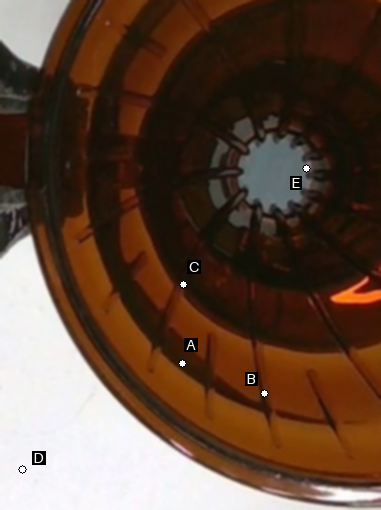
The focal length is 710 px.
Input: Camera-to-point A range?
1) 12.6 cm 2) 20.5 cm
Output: 1
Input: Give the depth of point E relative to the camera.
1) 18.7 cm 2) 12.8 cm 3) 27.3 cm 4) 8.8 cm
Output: 1
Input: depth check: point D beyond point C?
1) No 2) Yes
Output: 2
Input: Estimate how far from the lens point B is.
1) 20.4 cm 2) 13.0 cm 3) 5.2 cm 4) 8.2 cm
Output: 2
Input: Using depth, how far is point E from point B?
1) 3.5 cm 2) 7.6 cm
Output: 2
